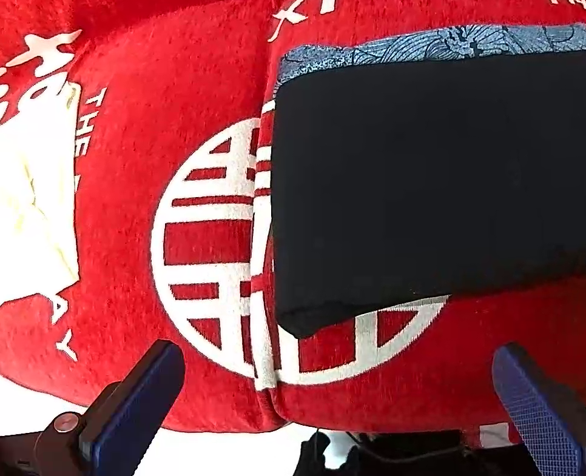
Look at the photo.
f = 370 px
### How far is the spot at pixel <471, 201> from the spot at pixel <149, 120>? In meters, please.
Roughly 0.296 m.

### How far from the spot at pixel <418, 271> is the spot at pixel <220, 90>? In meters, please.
Roughly 0.246 m.

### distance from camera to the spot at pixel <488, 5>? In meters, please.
Roughly 0.267 m.

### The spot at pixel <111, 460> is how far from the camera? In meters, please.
Roughly 0.069 m.

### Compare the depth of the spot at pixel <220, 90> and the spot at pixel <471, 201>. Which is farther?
The spot at pixel <220, 90>.

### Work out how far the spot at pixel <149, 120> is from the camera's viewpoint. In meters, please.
Roughly 0.335 m.

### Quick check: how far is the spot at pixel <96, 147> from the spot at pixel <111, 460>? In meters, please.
Roughly 0.350 m.

